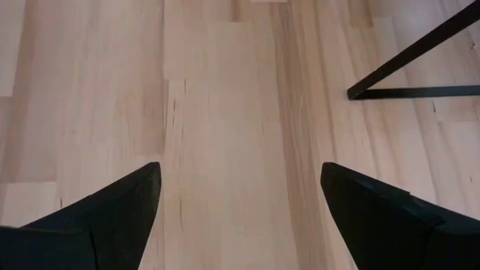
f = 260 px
In a straight line, how far is the black frame rail from the fingertips? Round it. Spell it out. Sixteen centimetres.
